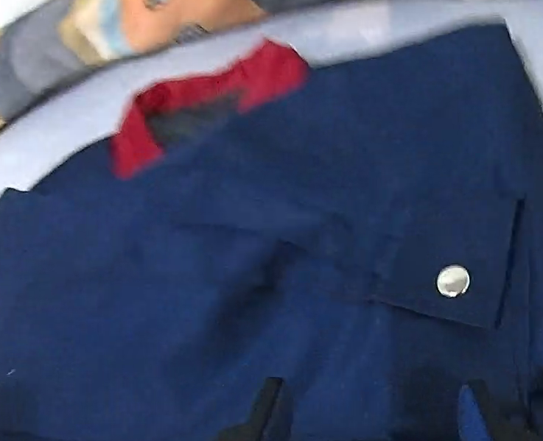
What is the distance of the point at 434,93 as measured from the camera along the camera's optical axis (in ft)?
0.768

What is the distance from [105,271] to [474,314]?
0.686 feet

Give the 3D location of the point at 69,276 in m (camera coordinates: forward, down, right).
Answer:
(0.283, 0.033, -0.137)

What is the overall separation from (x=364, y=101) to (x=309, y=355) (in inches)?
5.83

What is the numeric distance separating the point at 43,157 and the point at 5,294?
23.0 centimetres

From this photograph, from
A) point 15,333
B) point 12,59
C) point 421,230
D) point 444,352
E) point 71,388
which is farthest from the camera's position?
point 12,59

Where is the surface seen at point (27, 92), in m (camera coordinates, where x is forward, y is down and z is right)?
(0.586, -0.193, -0.368)

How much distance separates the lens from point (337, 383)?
0.569 feet

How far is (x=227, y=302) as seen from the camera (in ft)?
0.696

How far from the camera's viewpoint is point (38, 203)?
37.6cm

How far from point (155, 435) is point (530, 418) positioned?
0.164 metres

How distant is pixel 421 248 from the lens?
18.9 cm

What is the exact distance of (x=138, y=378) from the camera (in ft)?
0.700

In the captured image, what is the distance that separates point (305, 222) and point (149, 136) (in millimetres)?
208

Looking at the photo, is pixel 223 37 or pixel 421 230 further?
pixel 223 37

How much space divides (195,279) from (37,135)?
0.462 meters

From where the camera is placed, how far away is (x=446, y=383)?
15.4cm

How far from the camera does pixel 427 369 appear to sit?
161 millimetres

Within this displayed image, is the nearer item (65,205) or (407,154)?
(407,154)

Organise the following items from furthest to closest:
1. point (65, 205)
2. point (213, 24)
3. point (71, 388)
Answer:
point (213, 24), point (65, 205), point (71, 388)

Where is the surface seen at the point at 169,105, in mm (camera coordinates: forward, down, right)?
(398, -104, -95)

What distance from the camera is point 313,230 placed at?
216mm

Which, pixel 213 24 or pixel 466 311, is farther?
pixel 213 24
